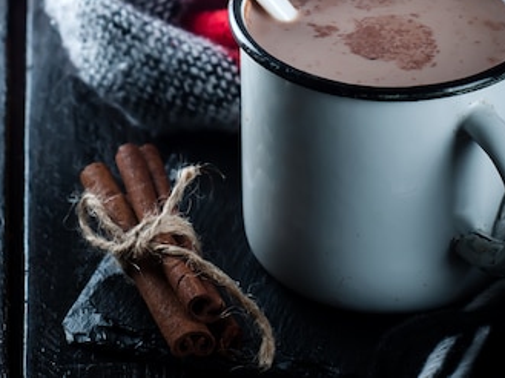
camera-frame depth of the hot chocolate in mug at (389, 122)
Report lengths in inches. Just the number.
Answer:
21
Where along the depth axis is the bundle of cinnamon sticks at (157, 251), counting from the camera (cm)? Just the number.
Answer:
57
